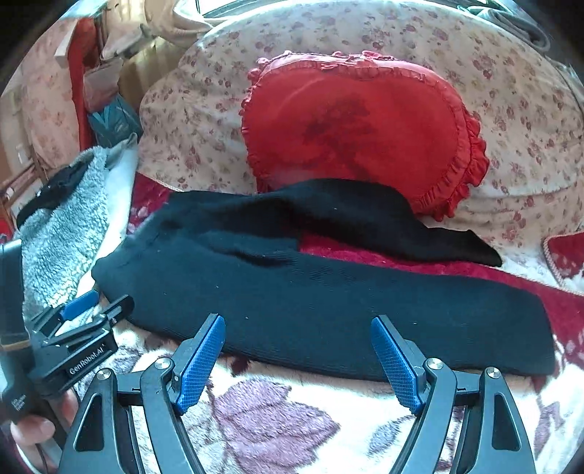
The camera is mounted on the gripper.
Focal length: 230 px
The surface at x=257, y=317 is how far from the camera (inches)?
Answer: Maybe 7.3 in.
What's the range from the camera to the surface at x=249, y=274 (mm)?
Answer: That's 222 mm.
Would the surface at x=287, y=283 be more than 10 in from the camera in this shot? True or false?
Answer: False
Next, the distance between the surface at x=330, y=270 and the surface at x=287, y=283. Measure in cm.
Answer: Roughly 4.4 cm in a straight line.
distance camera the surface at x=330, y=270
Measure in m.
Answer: The depth is 0.215 m.
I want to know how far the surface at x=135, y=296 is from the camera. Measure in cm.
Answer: Maybe 20.3 cm.
